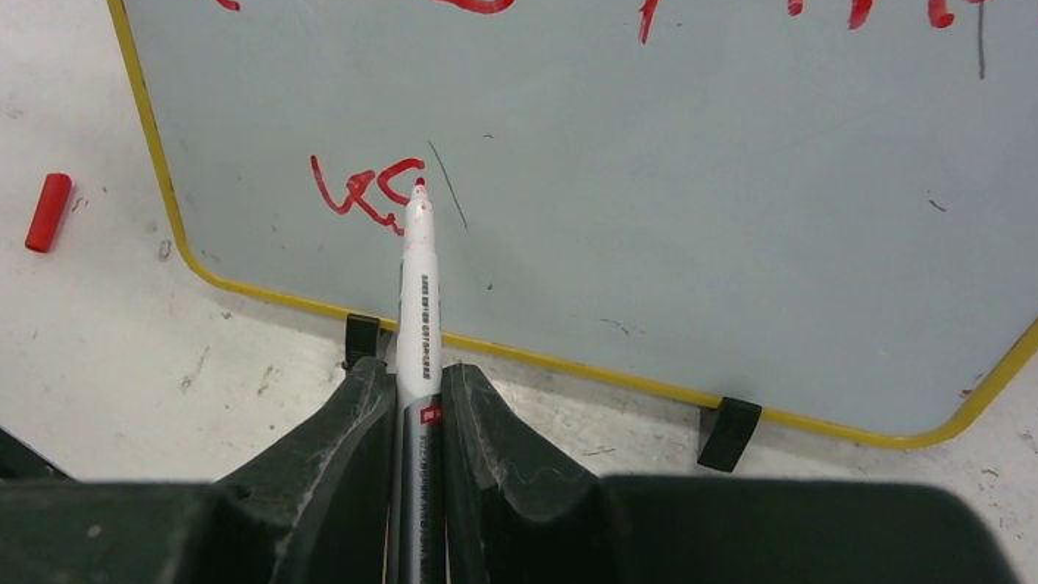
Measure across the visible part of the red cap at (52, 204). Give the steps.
Physical size ≈ 4.5 cm
Endpoints: (37, 252), (63, 173)
Size in pixels = √((63 - 37)² + (252 - 173)²) = 83 px
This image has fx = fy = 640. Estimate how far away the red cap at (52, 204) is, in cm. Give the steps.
Distance from the camera = focal length × physical size / size in pixels = 640 × 4.5 / 83 = 34.7 cm
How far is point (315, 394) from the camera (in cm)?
28.0
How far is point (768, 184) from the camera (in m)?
0.179
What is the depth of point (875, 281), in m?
0.187
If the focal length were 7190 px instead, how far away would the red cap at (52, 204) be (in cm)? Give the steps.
Distance from the camera = focal length × physical size / size in pixels = 7190 × 4.5 / 83 = 389.8 cm
